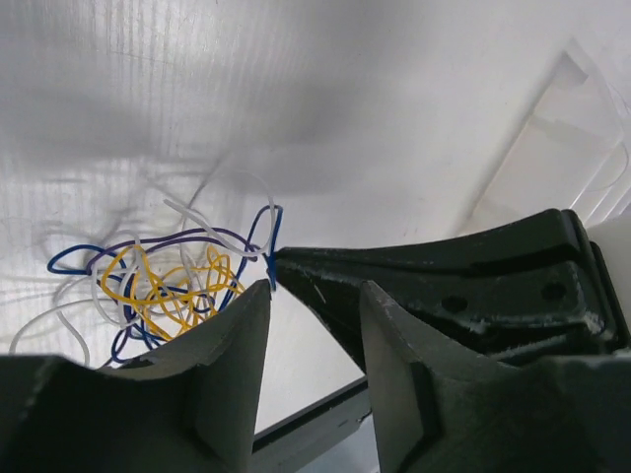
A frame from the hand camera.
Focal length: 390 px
Question: Measure point 289,125 to point 252,123, straight line. (in cm) Format: JSON
Answer: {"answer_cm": 2}

Question: between point 468,358 and point 57,317 which is further from camera
Format: JSON
Answer: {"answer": "point 57,317"}

Question: Please tell me the depth of point 462,40 as seen from the camera. (in cm) Format: JSON
Answer: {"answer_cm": 24}

Question: From this vantage point, how far off is point 450,59, in cm? Format: JSON
Answer: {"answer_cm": 24}

Question: what is distance of point 289,125 to the camera
(in cm) Format: JSON
Answer: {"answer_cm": 19}

Question: Depth of point 426,281 from the viewer, in cm? Format: JSON
Answer: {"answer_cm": 15}

Question: Distance of point 252,123 from the lens, in cm? Format: JSON
Answer: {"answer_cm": 18}

